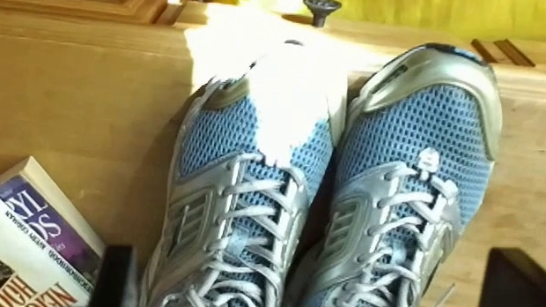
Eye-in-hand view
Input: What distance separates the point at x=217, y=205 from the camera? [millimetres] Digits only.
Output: 404
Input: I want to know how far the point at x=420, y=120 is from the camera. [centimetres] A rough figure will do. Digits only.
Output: 41
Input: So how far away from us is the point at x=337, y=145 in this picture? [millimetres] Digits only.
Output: 446
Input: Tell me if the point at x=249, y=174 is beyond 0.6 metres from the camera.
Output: No.
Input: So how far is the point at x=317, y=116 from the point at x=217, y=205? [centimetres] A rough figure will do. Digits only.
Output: 8
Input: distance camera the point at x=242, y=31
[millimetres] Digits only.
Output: 474
